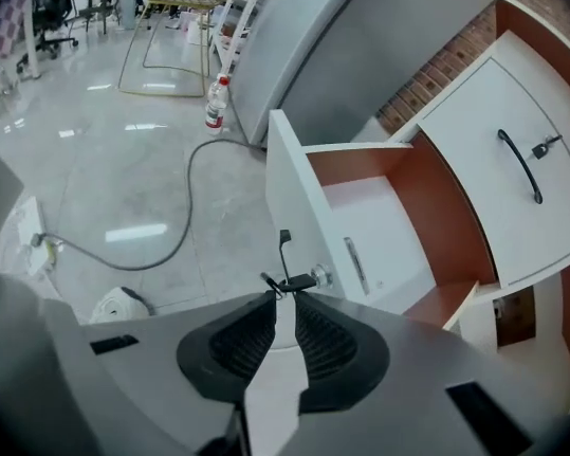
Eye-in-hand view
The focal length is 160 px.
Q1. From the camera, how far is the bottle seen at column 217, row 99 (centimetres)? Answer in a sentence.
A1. The z-distance from the camera to the bottle seen at column 217, row 99 is 43.0 centimetres.

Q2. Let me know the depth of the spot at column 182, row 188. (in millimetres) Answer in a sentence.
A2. The spot at column 182, row 188 appears at a camera distance of 418 millimetres.

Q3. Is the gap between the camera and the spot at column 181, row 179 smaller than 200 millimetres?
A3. No.

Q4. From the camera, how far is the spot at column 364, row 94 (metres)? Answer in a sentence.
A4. Relative to the camera, the spot at column 364, row 94 sits at a depth of 0.470 metres.

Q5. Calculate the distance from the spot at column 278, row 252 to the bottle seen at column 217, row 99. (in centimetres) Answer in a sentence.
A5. The real-world distance between the spot at column 278, row 252 and the bottle seen at column 217, row 99 is approximately 56.7 centimetres.

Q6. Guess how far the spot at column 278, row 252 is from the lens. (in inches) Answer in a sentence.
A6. The distance between the lens and the spot at column 278, row 252 is 19.1 inches.

